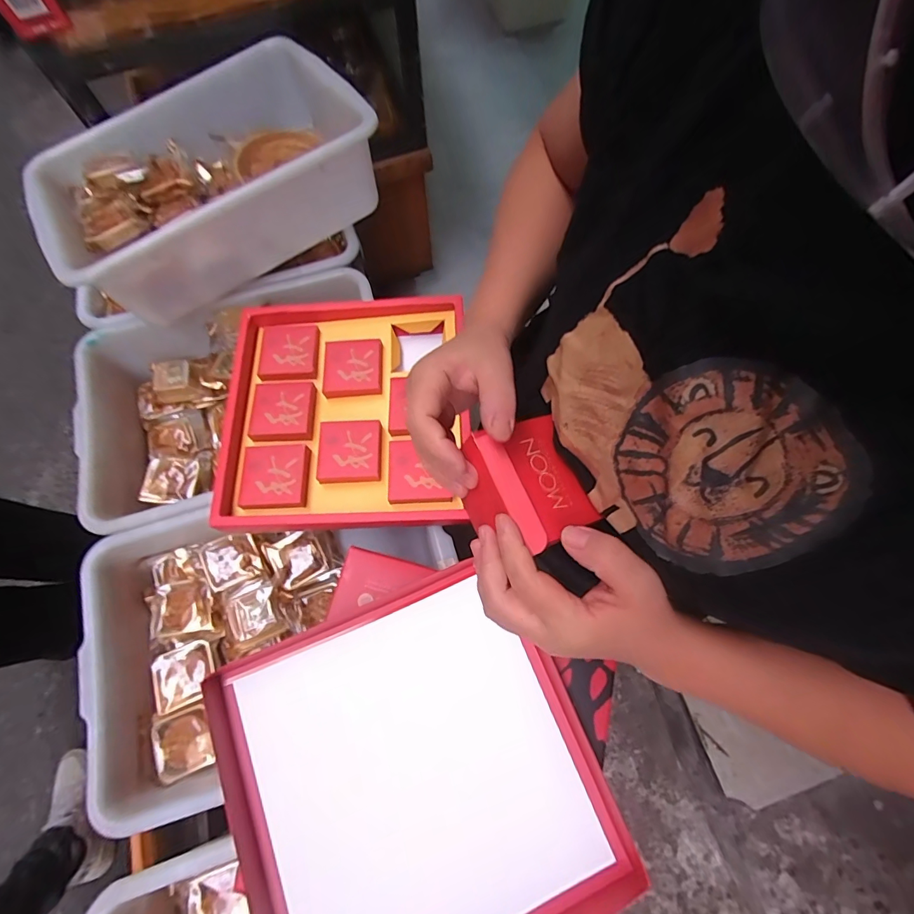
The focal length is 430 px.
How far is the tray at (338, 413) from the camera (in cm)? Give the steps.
Opposite edges: (210, 506), (463, 508)
Physical size ~ 36.9 cm
Size in pixels = sqrt((463 - 210)**2 + (508 - 506)**2) = 253 px
Distance from the camera = focal length * physical size / size in pixels = 430 * 36.9 / 253 = 62.7 cm
